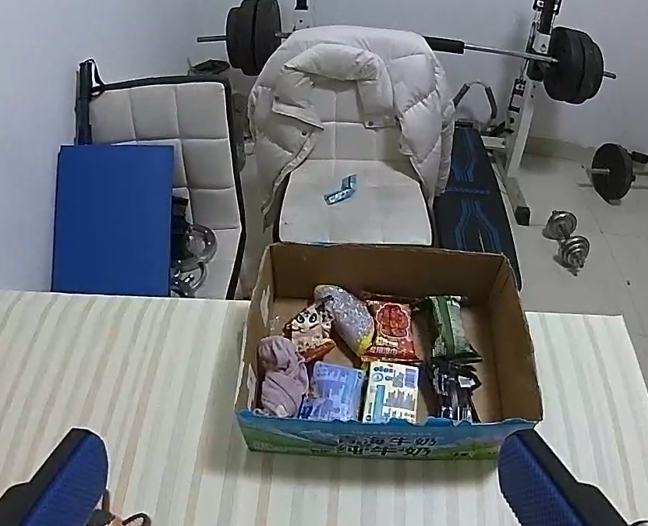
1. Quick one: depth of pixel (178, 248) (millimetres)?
1120 millimetres
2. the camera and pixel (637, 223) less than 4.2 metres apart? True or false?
true
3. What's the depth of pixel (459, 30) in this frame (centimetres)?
180.1 centimetres
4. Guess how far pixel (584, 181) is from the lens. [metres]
2.104 metres
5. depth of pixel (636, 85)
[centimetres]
186.4 centimetres
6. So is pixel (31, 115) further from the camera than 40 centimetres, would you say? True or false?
true
